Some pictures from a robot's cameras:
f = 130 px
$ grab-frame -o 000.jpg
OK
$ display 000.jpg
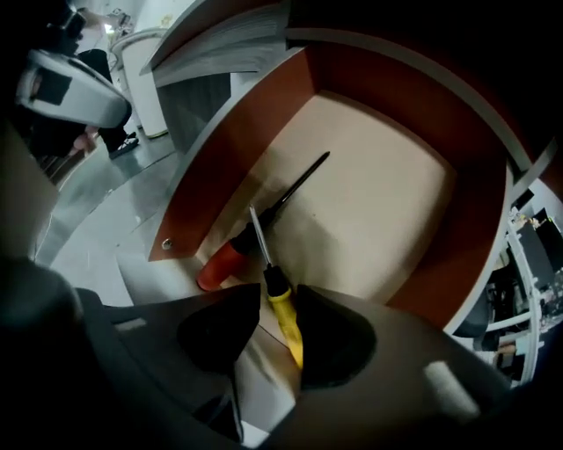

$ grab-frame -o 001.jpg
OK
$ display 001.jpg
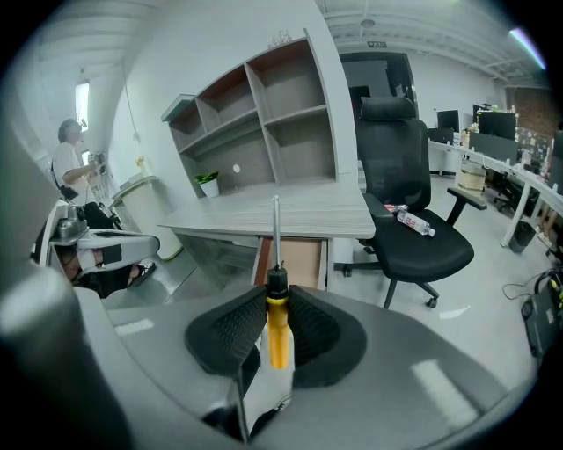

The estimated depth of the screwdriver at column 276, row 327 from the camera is 11 centimetres.
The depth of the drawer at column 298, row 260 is 40 centimetres.
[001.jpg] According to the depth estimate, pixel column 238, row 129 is 60 centimetres from the camera.
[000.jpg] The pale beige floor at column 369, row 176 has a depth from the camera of 9 centimetres.
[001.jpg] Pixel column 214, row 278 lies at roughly 93 centimetres from the camera.
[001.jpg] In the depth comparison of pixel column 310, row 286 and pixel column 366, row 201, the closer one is pixel column 310, row 286.
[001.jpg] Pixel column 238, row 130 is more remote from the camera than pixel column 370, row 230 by 38 centimetres.
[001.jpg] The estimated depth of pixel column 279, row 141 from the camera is 58 centimetres.
